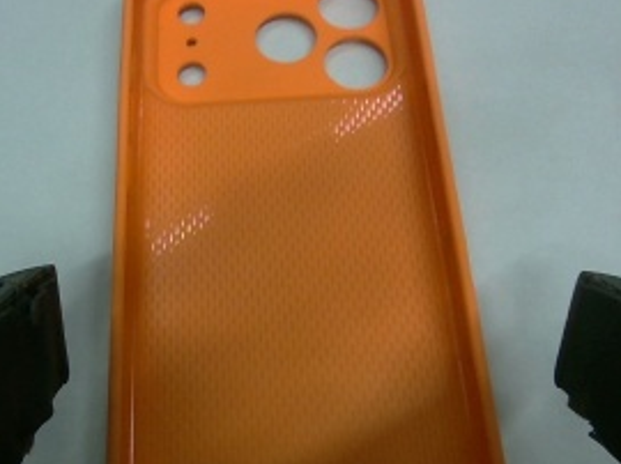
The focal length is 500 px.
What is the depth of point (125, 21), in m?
0.13
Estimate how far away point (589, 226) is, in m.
0.12
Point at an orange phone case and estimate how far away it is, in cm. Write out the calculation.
Location: (300, 279)
Edge pixels: (116, 268), (468, 268)
Size in the image = 468 − 116 = 352 px
True size ≈ 7.8 cm
Depth = focal length × true size ÷ size in the image = 500 × 7.8 ÷ 352 = 11.1 cm
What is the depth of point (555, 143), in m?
0.12
